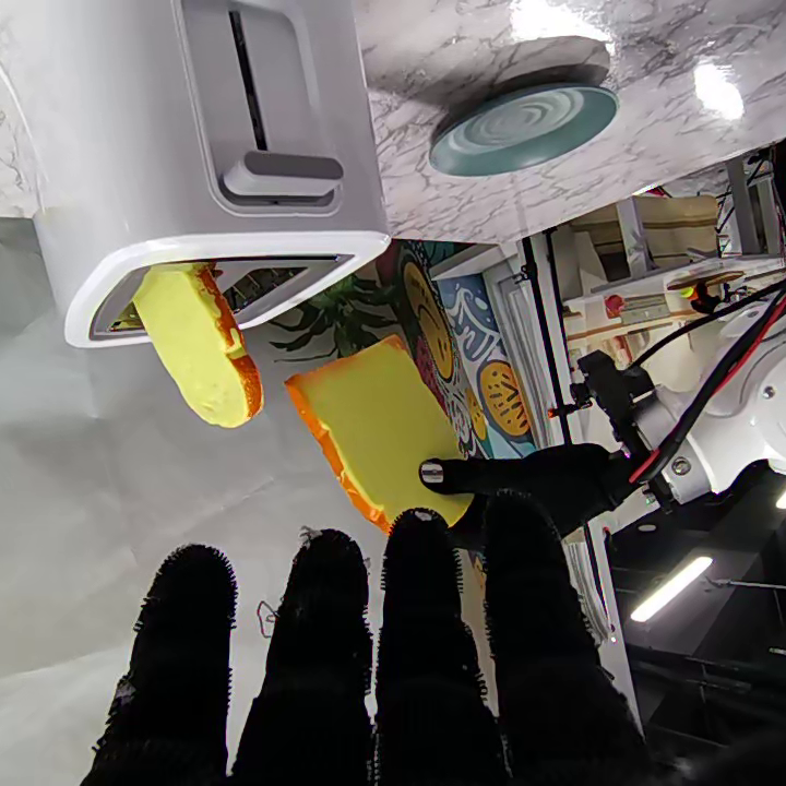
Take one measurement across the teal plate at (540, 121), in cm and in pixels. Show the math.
Actual size: about 17.9 cm
Edge pixels: (430, 157), (617, 101)
Size in pixels = sqrt((617 - 430)^2 + (157 - 101)^2) = 195 px
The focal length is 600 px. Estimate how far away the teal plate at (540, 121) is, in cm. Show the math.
Depth = focal length * actual size / size in pixels = 600 * 17.9 / 195 = 55.1 cm
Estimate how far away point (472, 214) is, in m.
0.89
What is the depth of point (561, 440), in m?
1.45
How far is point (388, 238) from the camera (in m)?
0.28
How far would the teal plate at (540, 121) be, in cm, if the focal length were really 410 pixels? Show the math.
Depth = focal length * actual size / size in pixels = 410 * 17.9 / 195 = 37.6 cm
